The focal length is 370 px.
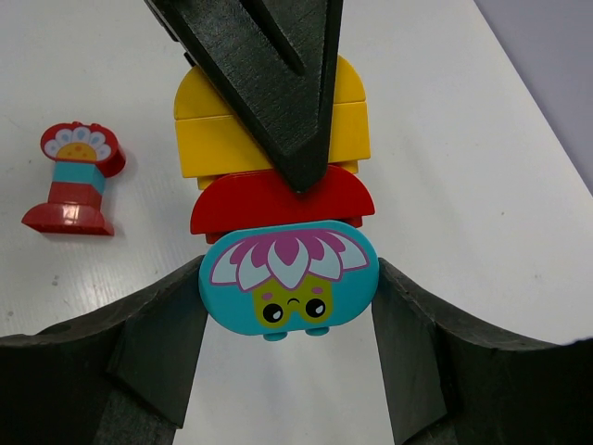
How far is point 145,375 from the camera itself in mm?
86

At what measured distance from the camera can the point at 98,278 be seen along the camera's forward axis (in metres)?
0.323

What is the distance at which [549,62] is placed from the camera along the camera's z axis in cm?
48.1

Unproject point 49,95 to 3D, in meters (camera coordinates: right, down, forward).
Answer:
(-0.256, -0.125, 0.361)

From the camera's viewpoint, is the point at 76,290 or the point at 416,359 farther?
the point at 76,290

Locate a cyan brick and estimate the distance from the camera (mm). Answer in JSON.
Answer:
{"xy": [289, 276], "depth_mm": 123}

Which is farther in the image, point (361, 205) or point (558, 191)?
point (558, 191)

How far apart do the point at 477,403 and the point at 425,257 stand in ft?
1.152

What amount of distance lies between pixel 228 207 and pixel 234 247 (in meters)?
0.014

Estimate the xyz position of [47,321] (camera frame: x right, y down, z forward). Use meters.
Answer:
(-0.218, 0.086, 0.306)

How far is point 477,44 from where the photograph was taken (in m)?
0.507

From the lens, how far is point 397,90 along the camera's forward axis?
17.78 inches

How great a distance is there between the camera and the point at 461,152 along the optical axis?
44.4cm

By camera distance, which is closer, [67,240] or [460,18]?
[67,240]

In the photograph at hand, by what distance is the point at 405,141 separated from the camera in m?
0.431

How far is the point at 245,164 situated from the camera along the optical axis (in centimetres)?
12.1

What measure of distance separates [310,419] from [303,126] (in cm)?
29.9

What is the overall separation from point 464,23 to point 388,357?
554 millimetres
